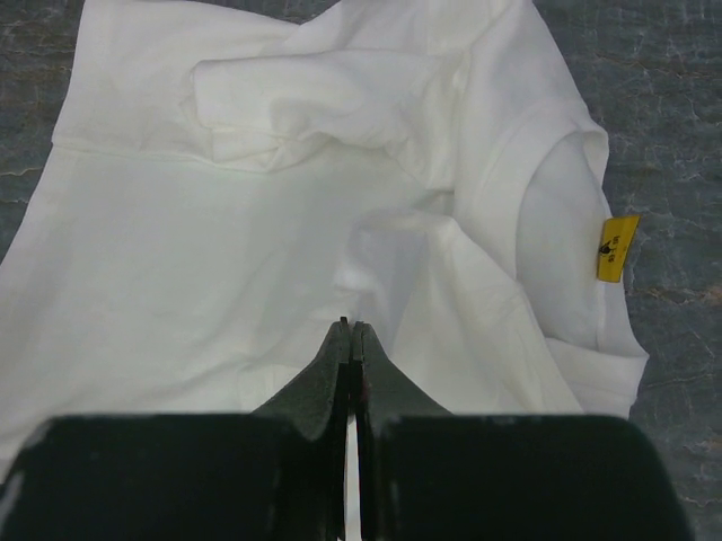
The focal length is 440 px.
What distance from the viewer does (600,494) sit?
3.0cm

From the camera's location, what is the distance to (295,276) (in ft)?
1.007

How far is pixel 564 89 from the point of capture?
0.267 metres

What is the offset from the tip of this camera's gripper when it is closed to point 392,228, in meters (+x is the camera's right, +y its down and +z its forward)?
(0.024, -0.050, 0.146)

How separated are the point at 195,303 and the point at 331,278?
0.095 m

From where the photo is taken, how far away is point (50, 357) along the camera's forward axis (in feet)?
0.994

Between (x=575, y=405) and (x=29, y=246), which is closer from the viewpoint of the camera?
(x=575, y=405)

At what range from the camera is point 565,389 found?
244 mm

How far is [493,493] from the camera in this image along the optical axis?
0.031m

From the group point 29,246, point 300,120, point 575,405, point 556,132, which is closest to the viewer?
point 575,405

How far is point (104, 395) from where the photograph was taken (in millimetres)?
299

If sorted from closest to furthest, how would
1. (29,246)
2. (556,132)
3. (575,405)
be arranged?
1. (575,405)
2. (556,132)
3. (29,246)

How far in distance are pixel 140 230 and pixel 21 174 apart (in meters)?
0.102

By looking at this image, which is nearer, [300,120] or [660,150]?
[300,120]

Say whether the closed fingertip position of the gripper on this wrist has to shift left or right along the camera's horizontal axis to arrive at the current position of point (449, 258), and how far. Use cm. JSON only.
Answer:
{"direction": "right", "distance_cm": 5.9}

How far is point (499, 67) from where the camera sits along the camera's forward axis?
0.261 meters

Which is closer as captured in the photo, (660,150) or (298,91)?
(298,91)

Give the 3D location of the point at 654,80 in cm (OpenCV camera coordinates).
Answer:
(21.9, -14.2, 32.3)

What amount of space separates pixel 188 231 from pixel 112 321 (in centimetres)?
8.2

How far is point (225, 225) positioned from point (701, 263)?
1.105ft

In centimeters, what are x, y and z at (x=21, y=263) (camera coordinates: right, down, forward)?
(-24.1, -0.6, 31.2)

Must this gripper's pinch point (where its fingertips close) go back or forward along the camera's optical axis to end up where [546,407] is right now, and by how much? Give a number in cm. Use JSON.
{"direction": "forward", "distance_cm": 9.4}

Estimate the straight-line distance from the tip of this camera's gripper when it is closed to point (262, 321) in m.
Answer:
0.166

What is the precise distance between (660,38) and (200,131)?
1.145 feet

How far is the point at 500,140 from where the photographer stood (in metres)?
0.265

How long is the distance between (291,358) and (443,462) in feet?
0.899

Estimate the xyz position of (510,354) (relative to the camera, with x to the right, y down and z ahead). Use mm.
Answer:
(88, 48, 255)
